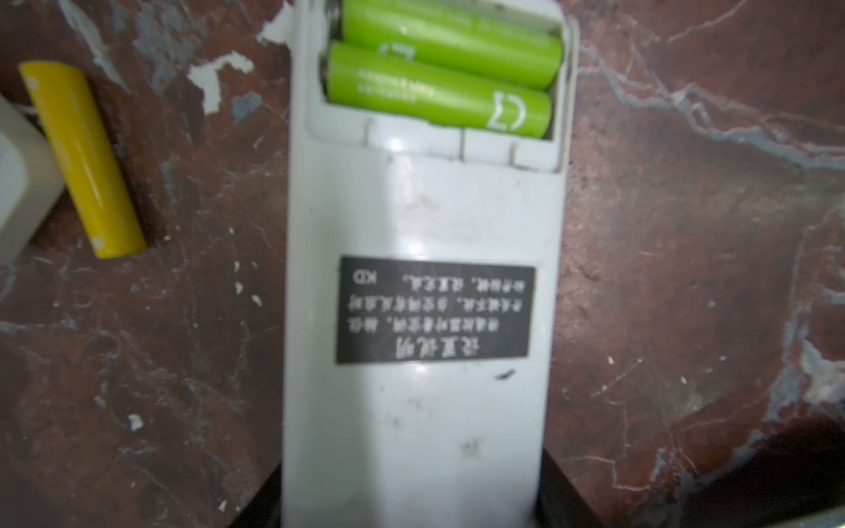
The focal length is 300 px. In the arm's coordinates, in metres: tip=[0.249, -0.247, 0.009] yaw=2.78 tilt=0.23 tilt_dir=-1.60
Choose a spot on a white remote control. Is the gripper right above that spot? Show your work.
White remote control: at (420, 219)
Going straight down, the gripper lands at: (420, 423)
Gap right in the picture ~ 0.001 m
Gap up in the picture ~ 0.067 m
Picture right, in the arm's axes = (cos(yaw), sin(yaw)) = (cos(2.78), sin(2.78)) = (-0.935, 0.354)
Picture up, in the arm's axes = (-sin(yaw), cos(yaw)) = (-0.354, -0.935)
Move = gap right * picture right + gap up * picture up = 0.001 * (-0.935, 0.354) + 0.067 * (-0.354, -0.935) = (-0.025, -0.062) m
Goal = tip + move = (0.249, -0.247) + (-0.025, -0.062) = (0.224, -0.309) m
Distance to move = sqrt((-0.025)**2 + (-0.062)**2) = 0.067 m
Lined up (within 0.02 m)? 0.067 >= 0.02, so no
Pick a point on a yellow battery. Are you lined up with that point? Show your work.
Yellow battery: at (85, 159)
Going straight down, the gripper lands at: (420, 423)
Gap right in the picture ~ -0.083 m
Gap up in the picture ~ 0.078 m
Picture right, in the arm's axes = (cos(yaw), sin(yaw)) = (cos(2.78), sin(2.78)) = (-0.935, 0.354)
Picture up, in the arm's axes = (-sin(yaw), cos(yaw)) = (-0.354, -0.935)
Move = gap right * picture right + gap up * picture up = -0.083 * (-0.935, 0.354) + 0.078 * (-0.354, -0.935) = (0.050, -0.102) m
Goal = tip + move = (0.249, -0.247) + (0.050, -0.102) = (0.299, -0.349) m
Distance to move = sqrt(0.050**2 + (-0.102)**2) = 0.114 m
Lined up (within 0.02 m)? 0.114 >= 0.02, so no
